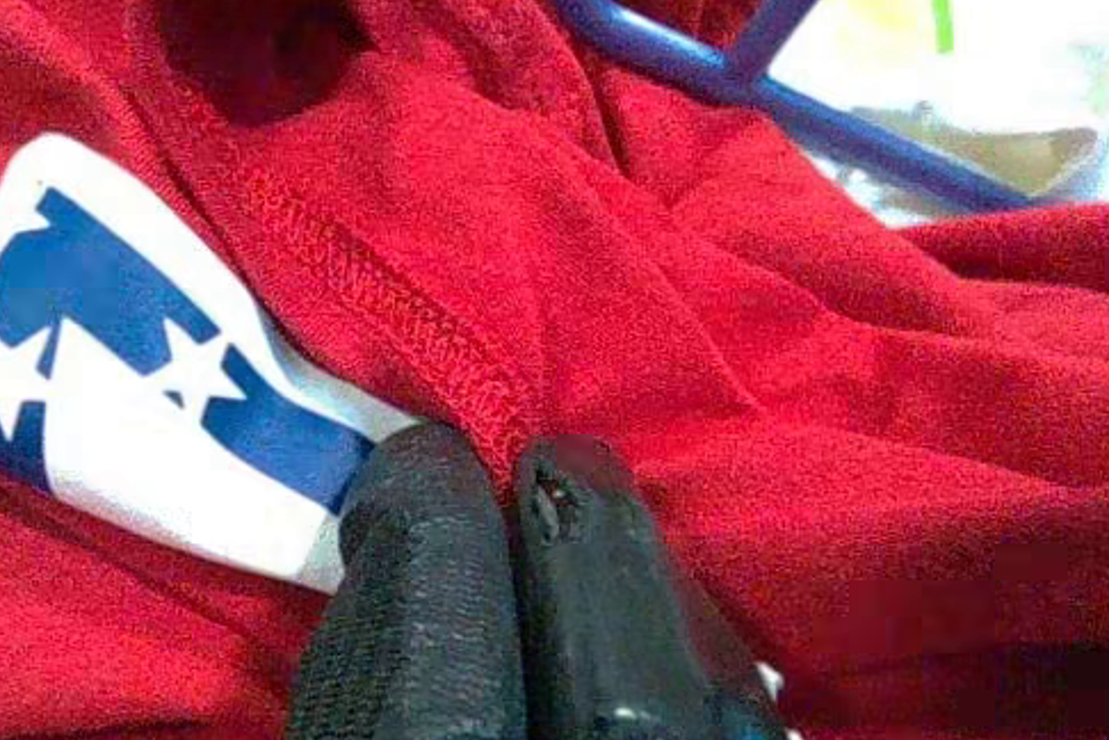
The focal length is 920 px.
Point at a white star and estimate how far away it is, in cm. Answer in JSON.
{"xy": [7, 380], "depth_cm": 10.3}
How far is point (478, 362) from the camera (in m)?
0.100
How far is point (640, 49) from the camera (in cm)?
13.4
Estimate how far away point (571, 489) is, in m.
0.078
